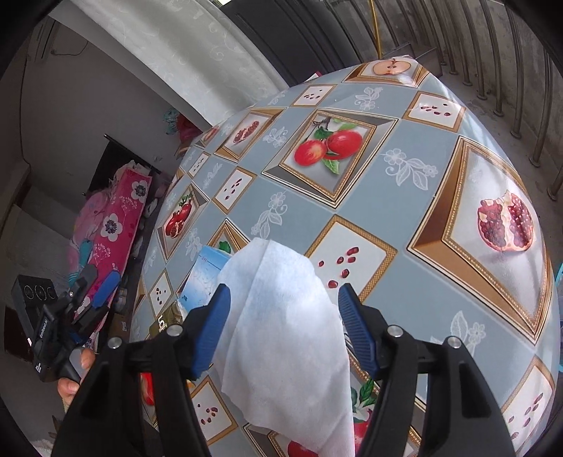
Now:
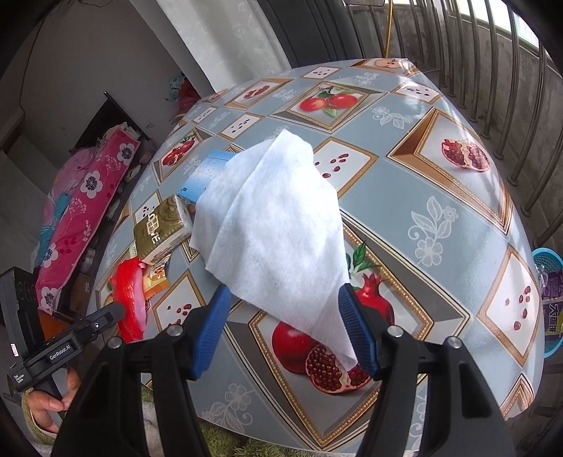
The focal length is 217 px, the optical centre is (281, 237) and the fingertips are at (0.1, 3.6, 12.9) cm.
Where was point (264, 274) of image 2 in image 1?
[273, 409]
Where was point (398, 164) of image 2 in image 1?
[422, 262]
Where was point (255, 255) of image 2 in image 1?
[261, 397]
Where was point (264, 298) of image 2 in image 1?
[275, 426]
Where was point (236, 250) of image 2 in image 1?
[244, 389]
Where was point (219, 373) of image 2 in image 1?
out of view
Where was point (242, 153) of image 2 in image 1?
[233, 262]
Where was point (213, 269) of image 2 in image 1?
[229, 394]
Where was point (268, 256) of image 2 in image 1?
[274, 396]
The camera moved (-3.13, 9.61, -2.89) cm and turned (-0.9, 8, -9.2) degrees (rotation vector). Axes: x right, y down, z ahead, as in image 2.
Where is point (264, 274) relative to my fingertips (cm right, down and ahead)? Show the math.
Same point in image 1: (273, 409)
Lens distortion: too large to triangulate
Estimated depth ≈ 14.8 cm
Right of the camera = (x − centre x) × depth ÷ focal length = (264 − 281) × 14.8 ÷ 217 = -1.2 cm
Down from the camera = (y − centre y) × depth ÷ focal length = (274 − 237) × 14.8 ÷ 217 = 2.5 cm
Offset = (right, down, depth) − fingertips = (-1.2, 2.5, 14.8) − (0.1, 3.6, 12.9) = (-1.3, -1.1, 1.9) cm
Between the fingers? no
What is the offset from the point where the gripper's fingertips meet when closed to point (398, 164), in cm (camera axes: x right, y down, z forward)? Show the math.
Same point in image 1: (422, 262)
Lens distortion: too large to triangulate
Estimated depth ≈ 16.9 cm
Right of the camera ≈ 10.7 cm
Down from the camera ≈ -6.7 cm
Offset = (right, down, depth) − fingertips = (10.7, -6.7, 16.9) − (0.1, 3.6, 12.9) = (10.6, -10.3, 4.0) cm
Between the fingers? no
